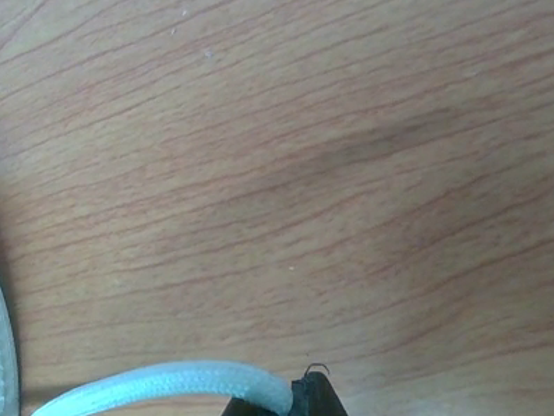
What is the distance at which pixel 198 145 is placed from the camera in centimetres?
15.9

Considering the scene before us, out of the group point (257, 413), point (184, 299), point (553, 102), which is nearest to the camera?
point (257, 413)

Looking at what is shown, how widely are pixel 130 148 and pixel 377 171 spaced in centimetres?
8.2

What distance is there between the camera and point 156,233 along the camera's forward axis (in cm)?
16.5

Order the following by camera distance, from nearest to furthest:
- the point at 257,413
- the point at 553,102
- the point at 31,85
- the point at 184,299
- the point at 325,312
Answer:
1. the point at 257,413
2. the point at 553,102
3. the point at 325,312
4. the point at 184,299
5. the point at 31,85

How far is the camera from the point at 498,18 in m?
0.120

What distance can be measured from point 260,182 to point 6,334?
4.37 inches

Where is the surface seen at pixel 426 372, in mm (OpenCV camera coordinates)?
(34, 37, 125)

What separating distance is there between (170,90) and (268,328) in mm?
76

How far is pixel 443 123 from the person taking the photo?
12.5 centimetres

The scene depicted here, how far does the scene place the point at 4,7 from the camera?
0.208 metres

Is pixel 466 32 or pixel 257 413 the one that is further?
pixel 466 32

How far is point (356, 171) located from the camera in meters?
0.135

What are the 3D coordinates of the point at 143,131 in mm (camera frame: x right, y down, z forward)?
(-42, -24, 170)

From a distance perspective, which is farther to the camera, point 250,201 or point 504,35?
point 250,201

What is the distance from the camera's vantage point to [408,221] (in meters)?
0.128

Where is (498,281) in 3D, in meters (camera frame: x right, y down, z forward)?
(0.048, 0.016, 0.118)

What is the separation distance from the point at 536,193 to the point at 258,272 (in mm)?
71

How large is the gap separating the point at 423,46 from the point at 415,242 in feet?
0.150

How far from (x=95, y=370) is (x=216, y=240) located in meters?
0.064

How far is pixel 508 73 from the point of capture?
0.389 feet

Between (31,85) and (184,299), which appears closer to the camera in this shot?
(184,299)

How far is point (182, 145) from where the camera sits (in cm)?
16.2
